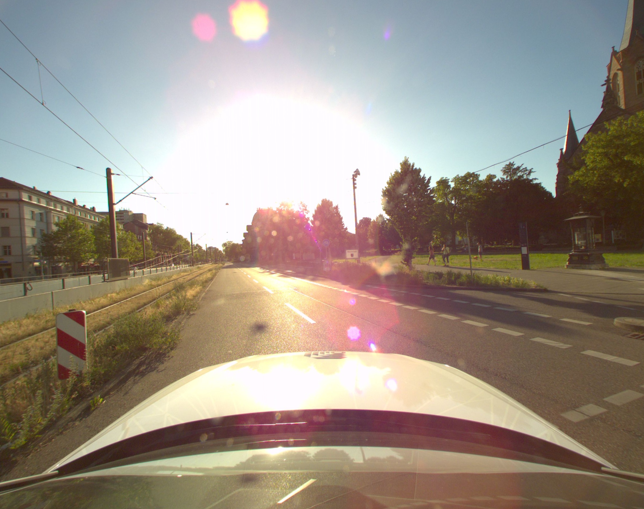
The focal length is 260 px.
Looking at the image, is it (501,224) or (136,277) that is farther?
(501,224)

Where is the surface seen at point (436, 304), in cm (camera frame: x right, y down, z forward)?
(349, 151, 781)

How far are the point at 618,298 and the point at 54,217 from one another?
82158 millimetres

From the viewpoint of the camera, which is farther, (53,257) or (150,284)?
(53,257)

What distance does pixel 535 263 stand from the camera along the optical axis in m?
17.8

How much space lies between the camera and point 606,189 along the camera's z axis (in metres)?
28.0

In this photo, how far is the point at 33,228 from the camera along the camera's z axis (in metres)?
49.7

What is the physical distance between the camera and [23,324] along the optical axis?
701cm

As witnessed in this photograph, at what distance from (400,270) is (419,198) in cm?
440

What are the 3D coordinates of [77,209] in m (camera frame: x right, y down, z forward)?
(-62.27, -11.34, 64.77)

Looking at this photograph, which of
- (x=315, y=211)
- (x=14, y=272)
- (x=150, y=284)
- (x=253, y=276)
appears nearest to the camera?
(x=150, y=284)

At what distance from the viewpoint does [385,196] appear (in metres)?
16.3

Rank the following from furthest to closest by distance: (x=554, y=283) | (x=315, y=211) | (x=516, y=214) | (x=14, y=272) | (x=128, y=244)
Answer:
(x=128, y=244) > (x=14, y=272) > (x=516, y=214) > (x=315, y=211) > (x=554, y=283)

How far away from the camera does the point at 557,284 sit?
408 inches

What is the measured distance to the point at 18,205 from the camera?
156ft

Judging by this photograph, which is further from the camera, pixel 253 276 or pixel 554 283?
pixel 253 276

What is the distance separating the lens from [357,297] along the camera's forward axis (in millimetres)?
9574

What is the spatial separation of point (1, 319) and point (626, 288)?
1978 centimetres

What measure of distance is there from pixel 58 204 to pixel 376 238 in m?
79.9

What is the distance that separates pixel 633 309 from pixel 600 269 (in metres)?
10.1

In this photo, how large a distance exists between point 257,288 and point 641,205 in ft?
125

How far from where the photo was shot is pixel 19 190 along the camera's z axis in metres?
47.8

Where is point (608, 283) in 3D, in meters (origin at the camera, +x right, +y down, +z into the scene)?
(11.26, 1.11, 10.08)
